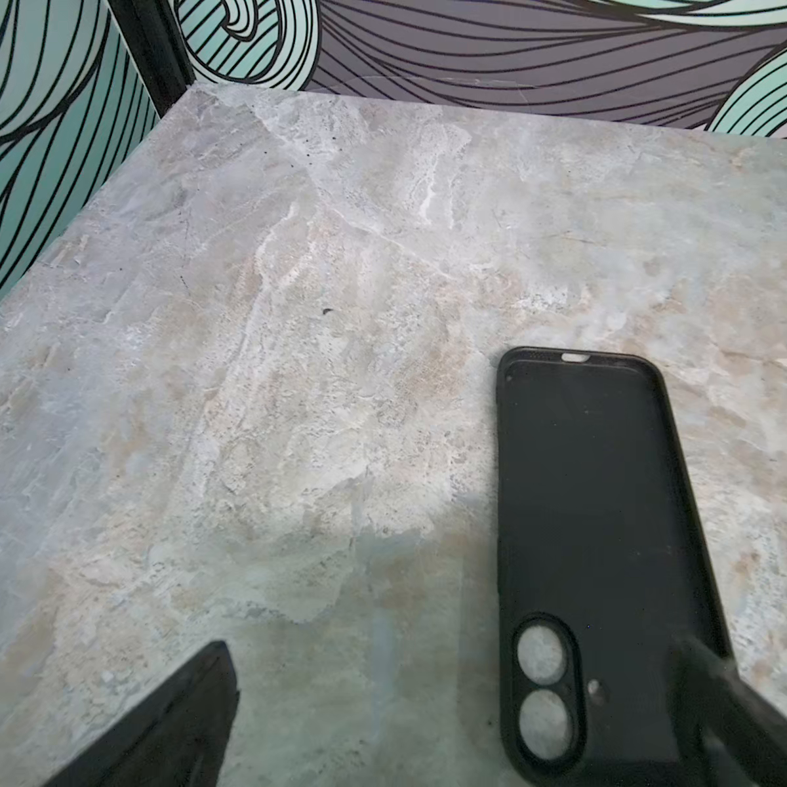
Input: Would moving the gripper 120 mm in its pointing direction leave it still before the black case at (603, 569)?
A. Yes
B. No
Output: B.
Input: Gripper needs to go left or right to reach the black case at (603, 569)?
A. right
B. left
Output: A.
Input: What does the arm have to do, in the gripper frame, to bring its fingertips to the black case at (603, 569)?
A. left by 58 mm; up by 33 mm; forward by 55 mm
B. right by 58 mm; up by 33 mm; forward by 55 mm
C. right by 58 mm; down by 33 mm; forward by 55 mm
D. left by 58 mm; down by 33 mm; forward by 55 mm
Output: C.
